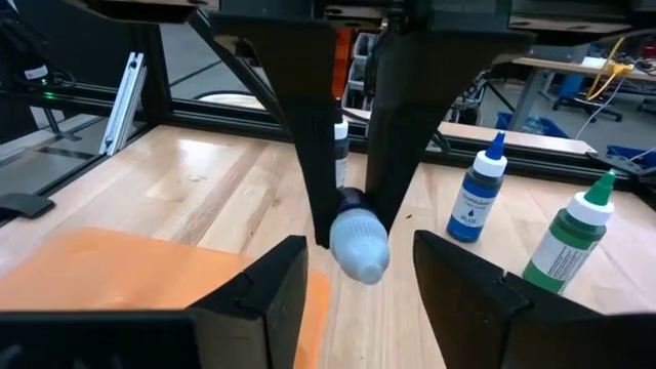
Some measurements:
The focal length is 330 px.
(1) If a wiper moved rightward across the whole photo, which would it pass later, the blue bottle at (484, 177) or the white cap at (592, 214)?
Solution: the white cap
(2) Would a right-to-left scan of this photo reach the blue bottle at (484, 177) before the white cap at (592, 214)?
Solution: no
(3) If you ran np.fliplr on the photo, which side would the green bottle at (577, 229) appear on, right or left?
Solution: left
